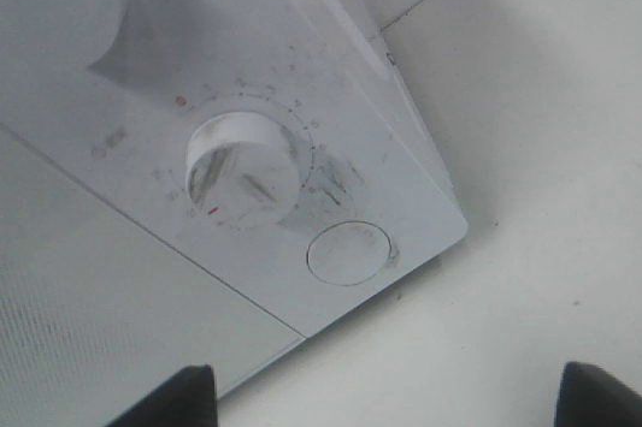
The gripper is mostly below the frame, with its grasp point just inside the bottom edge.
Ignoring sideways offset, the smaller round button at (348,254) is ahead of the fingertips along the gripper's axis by 5.2in.
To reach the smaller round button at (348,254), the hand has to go left.
